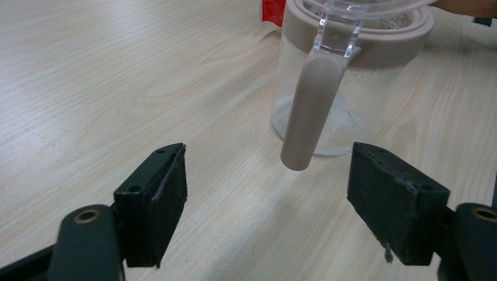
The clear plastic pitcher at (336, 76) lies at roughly 111 mm from the camera.
